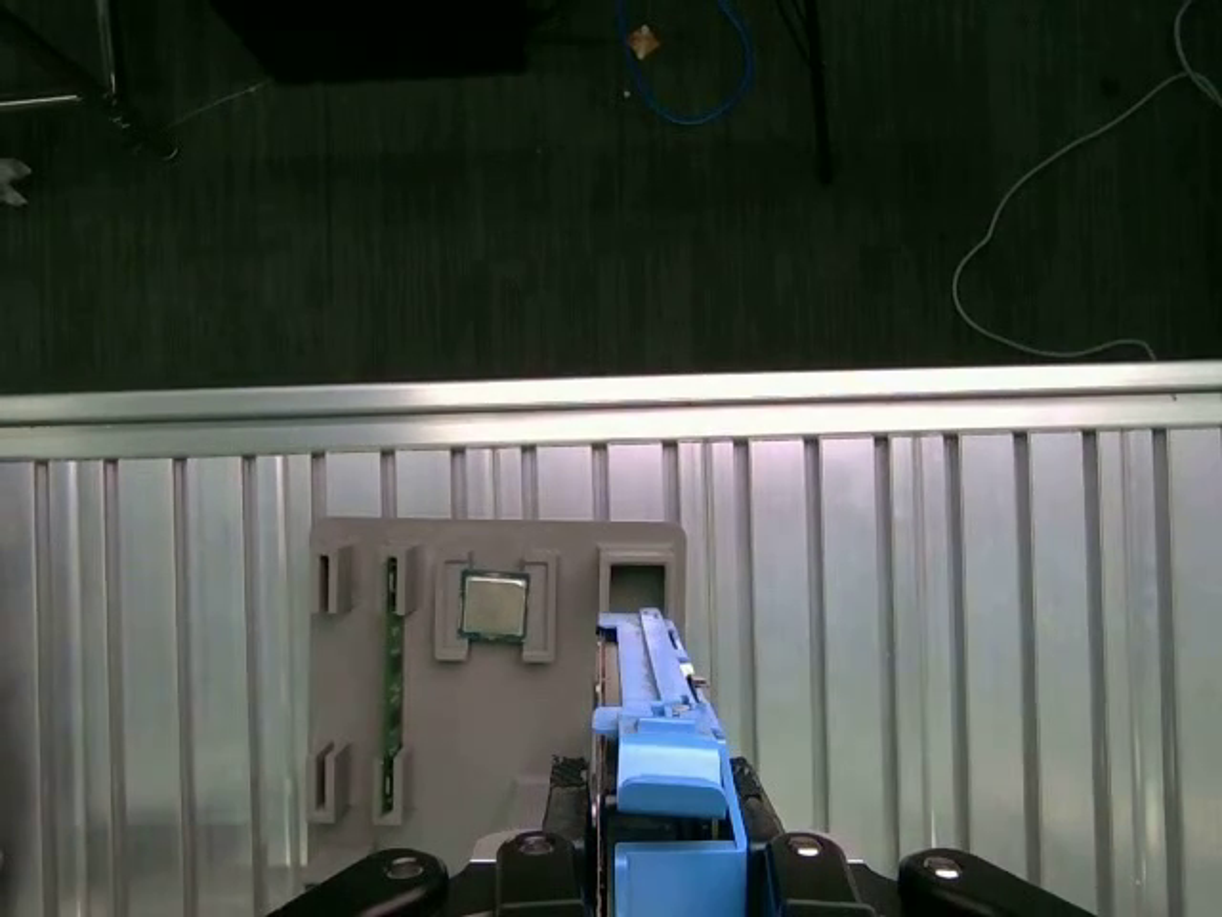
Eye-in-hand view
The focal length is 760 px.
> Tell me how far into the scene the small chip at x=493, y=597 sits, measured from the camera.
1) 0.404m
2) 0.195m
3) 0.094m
1
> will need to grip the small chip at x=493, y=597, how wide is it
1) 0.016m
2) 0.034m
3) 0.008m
2
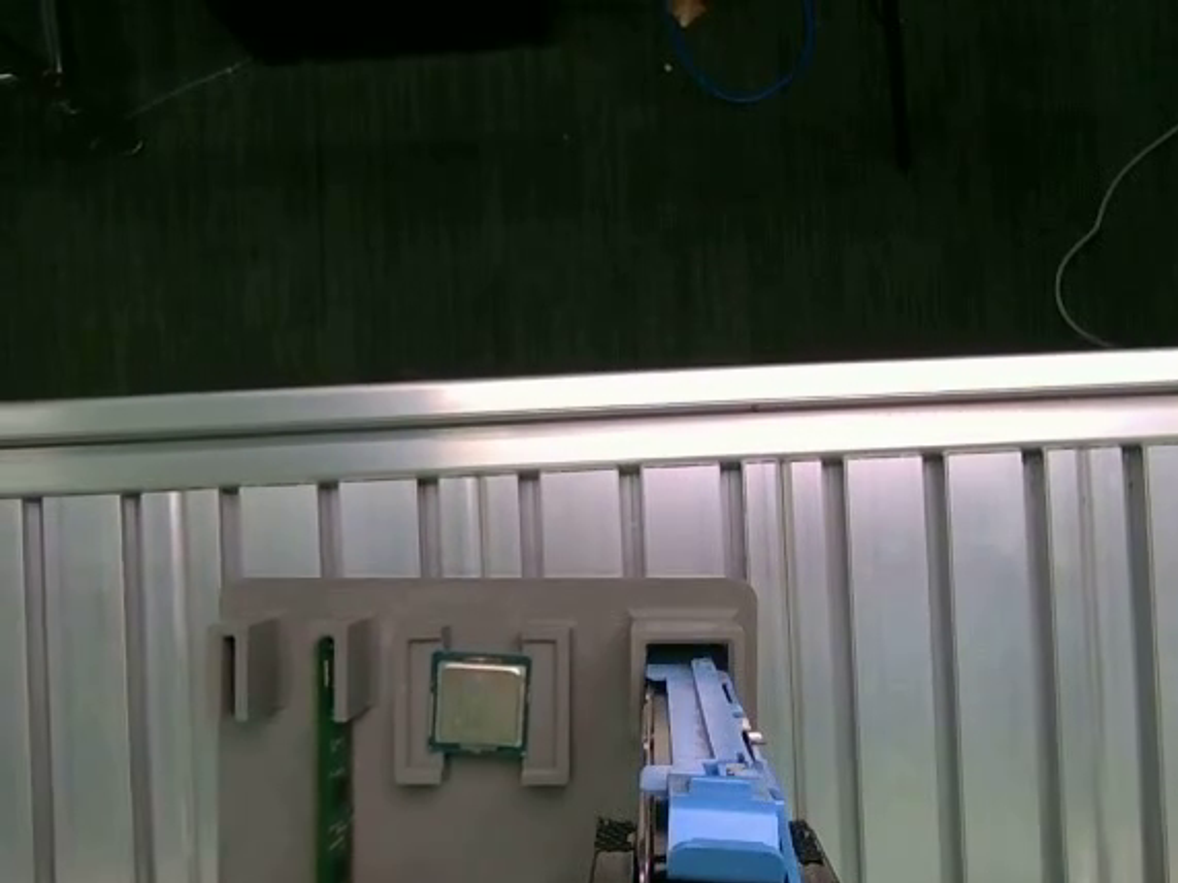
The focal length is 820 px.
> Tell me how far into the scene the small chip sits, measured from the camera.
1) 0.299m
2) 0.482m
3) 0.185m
1
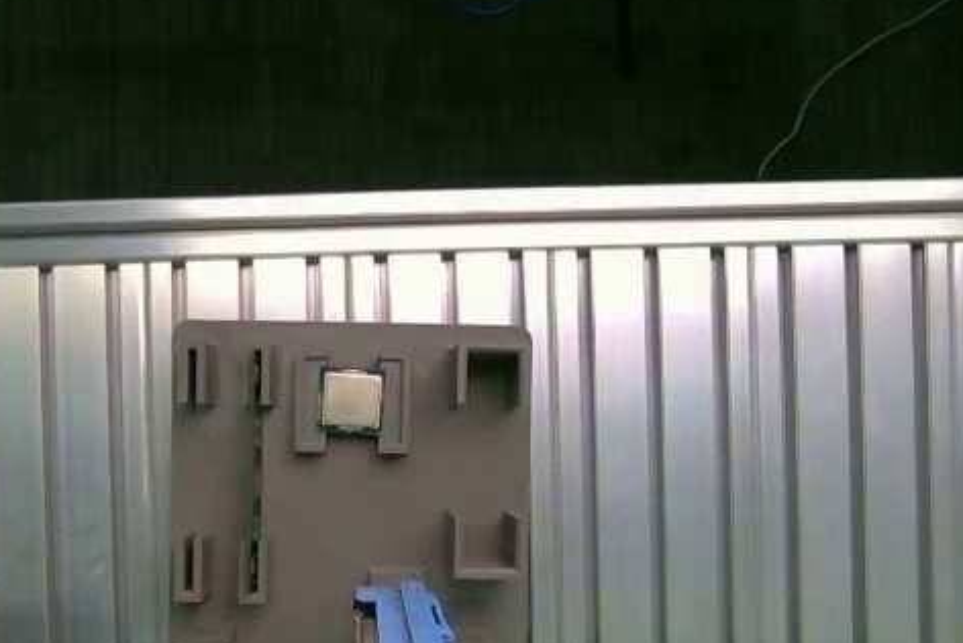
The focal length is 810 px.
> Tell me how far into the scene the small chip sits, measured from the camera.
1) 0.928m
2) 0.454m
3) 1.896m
2
